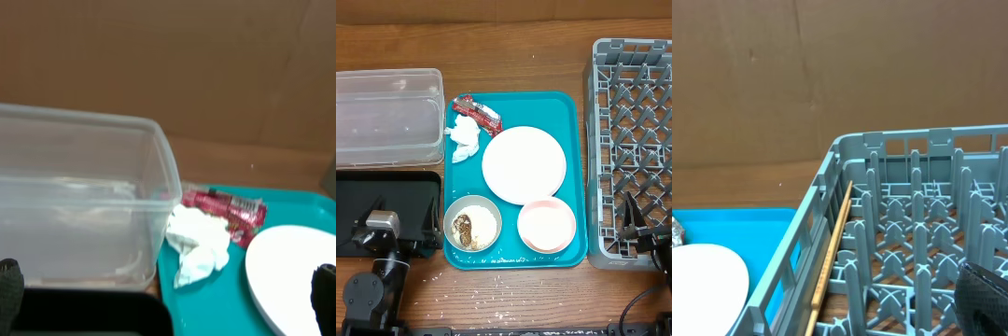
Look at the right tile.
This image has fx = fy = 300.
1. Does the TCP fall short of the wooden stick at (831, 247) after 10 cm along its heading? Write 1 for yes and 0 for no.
1
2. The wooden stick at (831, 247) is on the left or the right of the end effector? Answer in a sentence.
The lateral correction needed for the wooden stick at (831, 247) is to the right.
